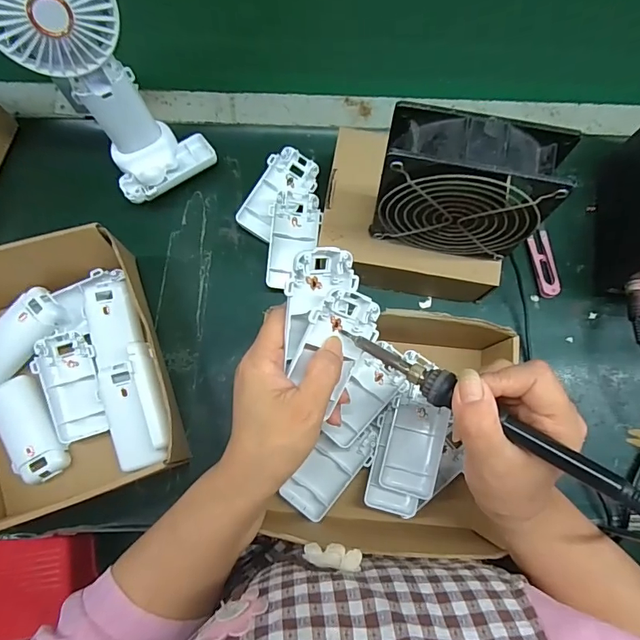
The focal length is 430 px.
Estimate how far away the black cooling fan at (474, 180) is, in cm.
32.4
